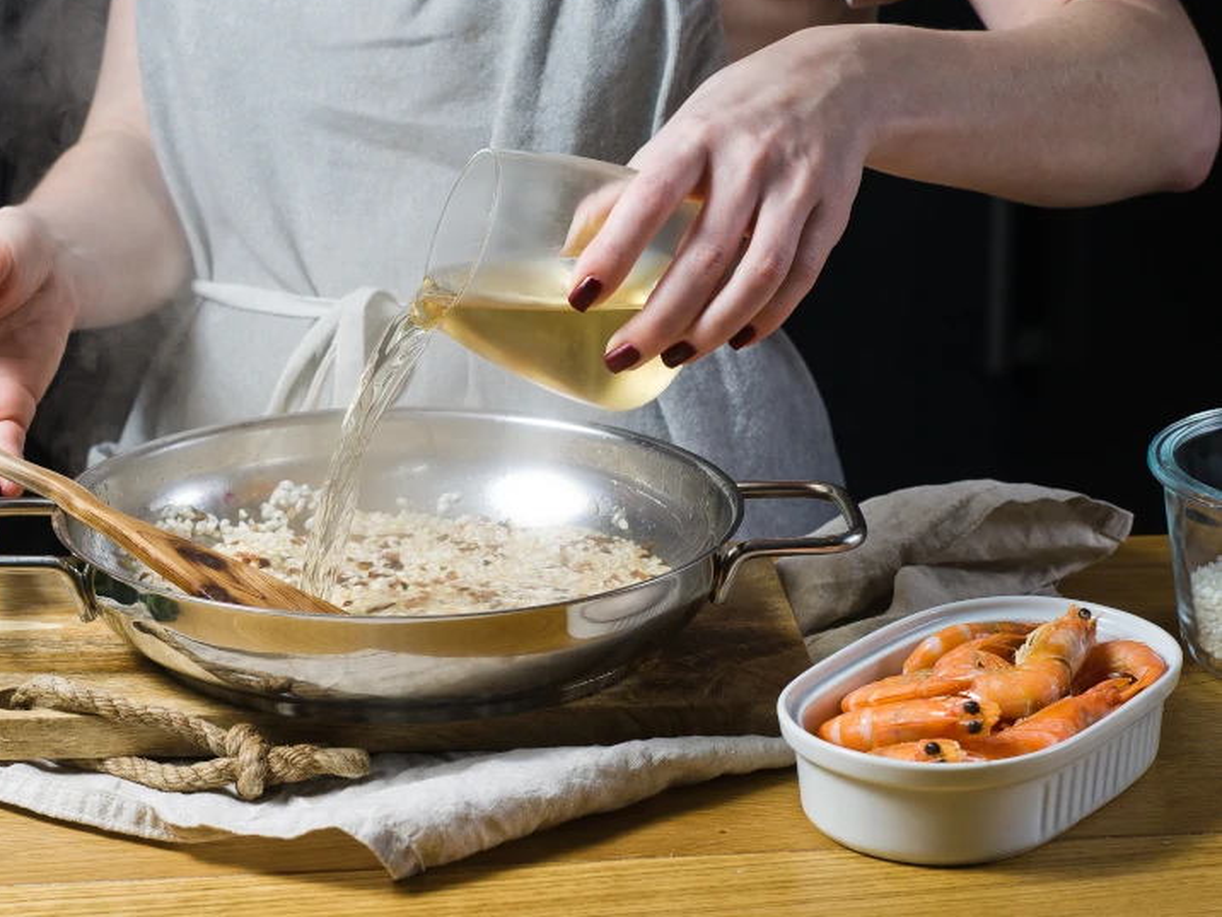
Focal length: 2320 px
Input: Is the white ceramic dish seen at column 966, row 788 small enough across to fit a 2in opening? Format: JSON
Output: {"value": false}
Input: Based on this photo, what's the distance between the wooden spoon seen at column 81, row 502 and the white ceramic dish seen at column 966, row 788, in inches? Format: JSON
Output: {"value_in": 14.8}
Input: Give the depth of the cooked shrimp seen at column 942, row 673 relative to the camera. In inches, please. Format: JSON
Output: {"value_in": 34.9}
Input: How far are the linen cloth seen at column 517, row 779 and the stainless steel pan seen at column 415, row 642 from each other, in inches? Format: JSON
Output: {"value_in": 2.6}
